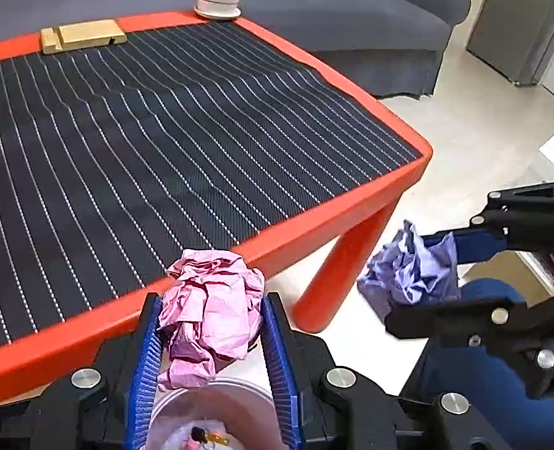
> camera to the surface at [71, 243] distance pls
Approx. 0.251 m
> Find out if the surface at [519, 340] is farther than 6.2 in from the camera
No
